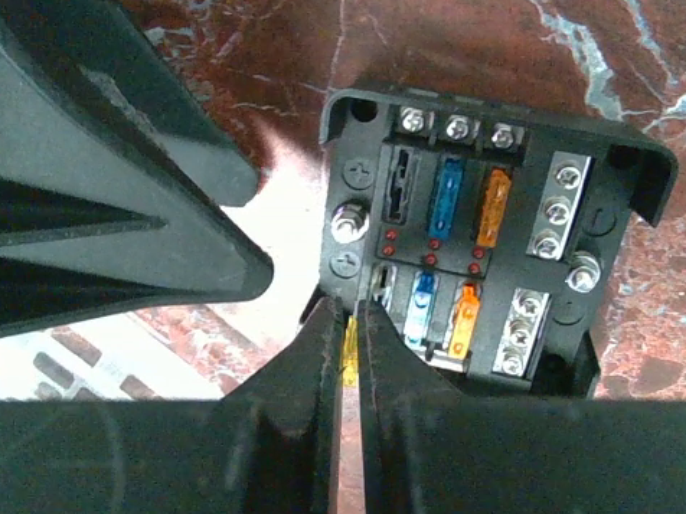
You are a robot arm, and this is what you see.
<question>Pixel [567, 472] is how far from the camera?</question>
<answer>31 mm</answer>
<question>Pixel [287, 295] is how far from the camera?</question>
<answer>205 mm</answer>
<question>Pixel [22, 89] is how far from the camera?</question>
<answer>95 mm</answer>
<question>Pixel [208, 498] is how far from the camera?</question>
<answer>31 mm</answer>
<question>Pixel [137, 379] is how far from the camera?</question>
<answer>207 mm</answer>
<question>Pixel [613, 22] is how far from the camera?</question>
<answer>148 mm</answer>
